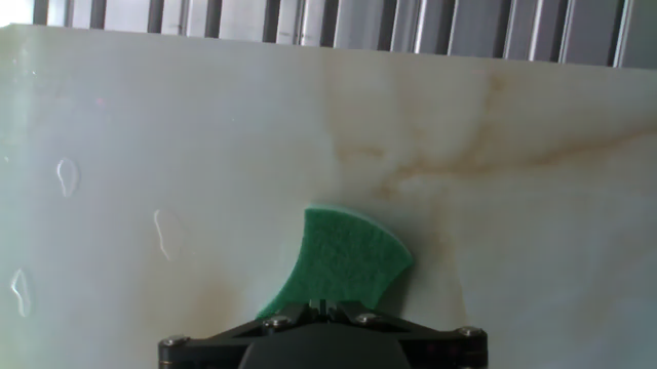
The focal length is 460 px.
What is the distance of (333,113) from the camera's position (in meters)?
0.327

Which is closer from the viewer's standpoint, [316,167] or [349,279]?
[349,279]

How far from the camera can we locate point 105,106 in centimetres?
32.6

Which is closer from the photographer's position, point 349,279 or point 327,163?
point 349,279

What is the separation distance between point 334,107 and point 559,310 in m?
0.220

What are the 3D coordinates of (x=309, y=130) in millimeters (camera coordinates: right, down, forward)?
(-16, -35, 328)

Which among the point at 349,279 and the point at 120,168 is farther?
the point at 120,168

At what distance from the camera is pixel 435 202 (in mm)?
332

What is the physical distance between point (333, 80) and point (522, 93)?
0.132 metres

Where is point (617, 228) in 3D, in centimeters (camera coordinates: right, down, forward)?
(20.4, 3.4, 33.3)

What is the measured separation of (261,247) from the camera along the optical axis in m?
0.335

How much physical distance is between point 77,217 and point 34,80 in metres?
0.100

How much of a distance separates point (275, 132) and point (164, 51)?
0.094 metres

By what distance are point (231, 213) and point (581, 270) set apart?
10.06 inches

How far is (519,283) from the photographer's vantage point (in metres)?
0.337

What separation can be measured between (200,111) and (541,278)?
0.272 meters

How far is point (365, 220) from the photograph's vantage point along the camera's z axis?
1.010 feet

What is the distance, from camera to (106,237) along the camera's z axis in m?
0.334

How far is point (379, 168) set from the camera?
1.084 ft

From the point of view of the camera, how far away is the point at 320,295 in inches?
12.15

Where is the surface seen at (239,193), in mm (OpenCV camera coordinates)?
(-66, 9, 332)
